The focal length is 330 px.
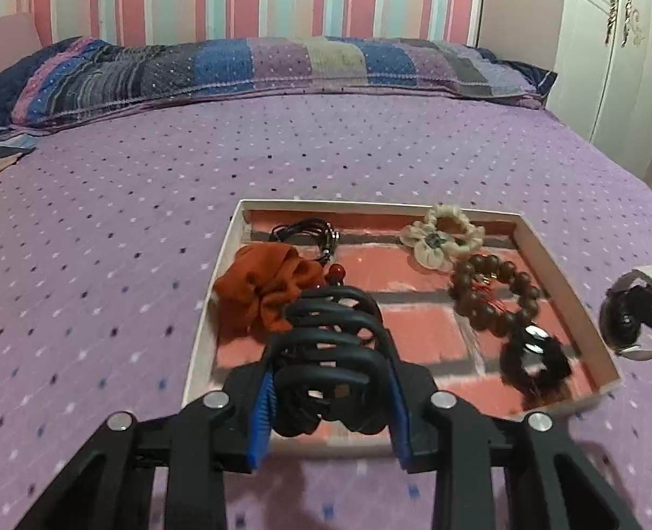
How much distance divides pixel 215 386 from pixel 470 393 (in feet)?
0.61

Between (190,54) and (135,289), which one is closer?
(135,289)

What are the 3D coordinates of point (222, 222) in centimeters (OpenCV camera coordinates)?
(-11.7, -4.7, 36.0)

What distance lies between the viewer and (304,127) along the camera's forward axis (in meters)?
0.62

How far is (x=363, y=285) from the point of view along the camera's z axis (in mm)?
297

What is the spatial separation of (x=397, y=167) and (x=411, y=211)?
165mm

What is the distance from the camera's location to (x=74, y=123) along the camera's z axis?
2.259 feet

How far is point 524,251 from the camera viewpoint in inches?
13.48

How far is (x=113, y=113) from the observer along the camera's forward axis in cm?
71.2

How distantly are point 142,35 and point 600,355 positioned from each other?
1772 millimetres

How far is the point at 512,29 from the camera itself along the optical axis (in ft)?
3.45

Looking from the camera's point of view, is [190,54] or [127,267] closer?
[127,267]

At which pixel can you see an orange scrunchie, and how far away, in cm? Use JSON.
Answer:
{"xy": [263, 290], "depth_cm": 22.8}

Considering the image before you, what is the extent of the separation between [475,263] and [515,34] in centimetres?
146.2

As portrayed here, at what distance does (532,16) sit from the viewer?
0.89 meters

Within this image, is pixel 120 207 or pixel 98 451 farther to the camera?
pixel 120 207

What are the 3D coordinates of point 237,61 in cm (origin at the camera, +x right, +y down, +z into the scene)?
(-24.4, -55.7, 76.2)

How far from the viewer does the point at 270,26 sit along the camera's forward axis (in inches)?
46.49
